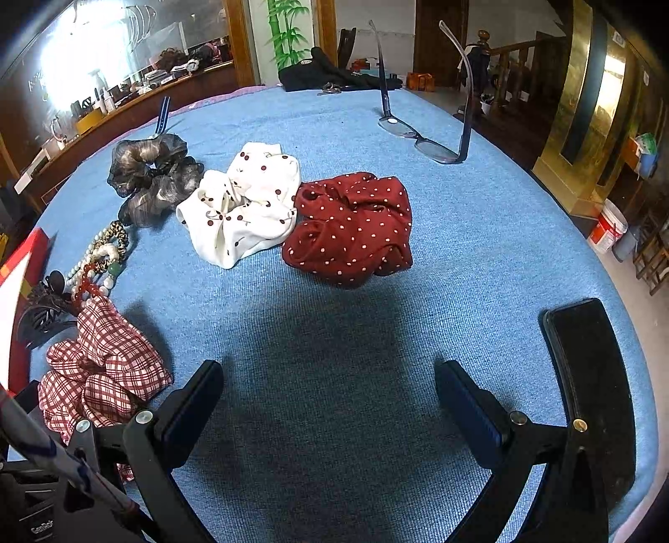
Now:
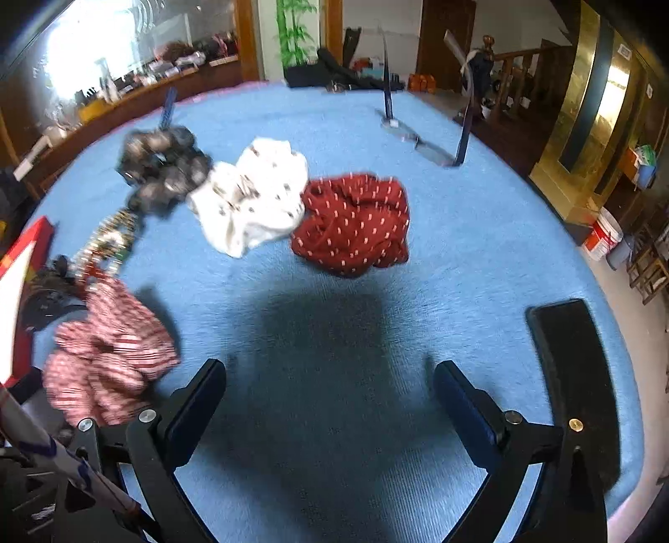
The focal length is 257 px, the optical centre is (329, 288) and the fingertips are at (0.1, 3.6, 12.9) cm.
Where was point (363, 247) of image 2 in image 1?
[361, 254]
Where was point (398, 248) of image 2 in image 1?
[400, 254]
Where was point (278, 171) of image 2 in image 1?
[268, 176]
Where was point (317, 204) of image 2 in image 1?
[311, 209]
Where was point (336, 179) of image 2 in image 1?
[332, 182]
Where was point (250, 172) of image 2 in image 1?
[240, 178]
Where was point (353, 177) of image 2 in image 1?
[349, 179]
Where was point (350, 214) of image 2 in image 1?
[346, 219]
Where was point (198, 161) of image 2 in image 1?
[190, 170]
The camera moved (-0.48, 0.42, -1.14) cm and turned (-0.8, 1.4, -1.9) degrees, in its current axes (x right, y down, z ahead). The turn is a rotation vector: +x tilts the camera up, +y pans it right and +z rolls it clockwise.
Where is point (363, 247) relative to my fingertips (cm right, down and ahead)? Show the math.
Match in image 1: (361, 254)
Lens distortion: small
Corrected for the turn = (361, 254) rotated by (0.8, -1.4, 1.9) degrees = (356, 251)
Shift in x = 356 - 363 = -7 px, too small to triangulate
Depth by eye ≈ 13.1 cm
Right of the camera = (x - centre x) × depth / focal length = (363 - 329) × 13.1 / 257 = 1.7 cm
Down from the camera = (y - centre y) × depth / focal length = (247 - 288) × 13.1 / 257 = -2.1 cm
Offset = (right, down, depth) - fingertips = (1.7, -2.1, 13.1) - (0.1, 3.6, 12.9) = (1.6, -5.7, 0.2) cm
If I closed now, would that point be between the fingertips? no
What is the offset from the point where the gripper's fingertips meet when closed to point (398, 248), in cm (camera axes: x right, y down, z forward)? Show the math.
Match in image 1: (400, 254)
Lens distortion: small
Corrected for the turn = (400, 254) rotated by (0.8, -1.4, 1.9) degrees = (395, 253)
Shift in y = 253 - 248 = 5 px, too small to triangulate
Depth by eye ≈ 13.9 cm
Right of the camera = (x - centre x) × depth / focal length = (398 - 329) × 13.9 / 257 = 3.7 cm
Down from the camera = (y - centre y) × depth / focal length = (248 - 288) × 13.9 / 257 = -2.2 cm
Offset = (right, down, depth) - fingertips = (3.7, -2.2, 13.9) - (0.1, 3.6, 12.9) = (3.6, -5.8, 1.0) cm
If I closed now, would that point be between the fingertips? no
